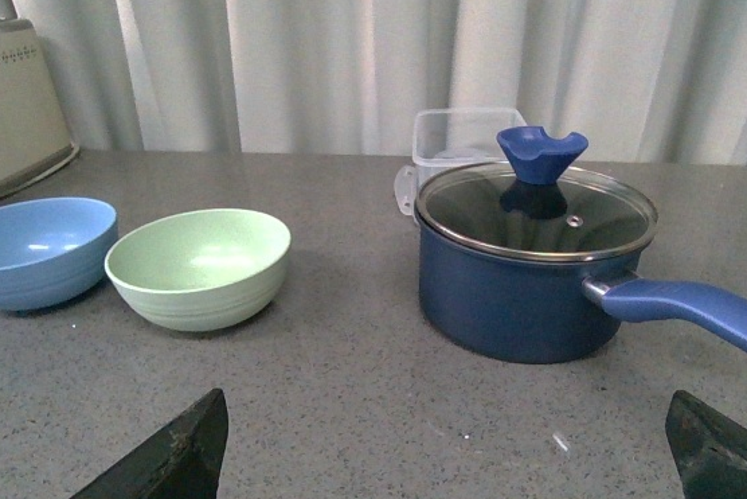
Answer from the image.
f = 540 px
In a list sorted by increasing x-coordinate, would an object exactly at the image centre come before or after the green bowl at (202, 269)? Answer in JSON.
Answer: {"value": "after"}
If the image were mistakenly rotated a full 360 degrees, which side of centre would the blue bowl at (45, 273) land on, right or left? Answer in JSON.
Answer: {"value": "left"}
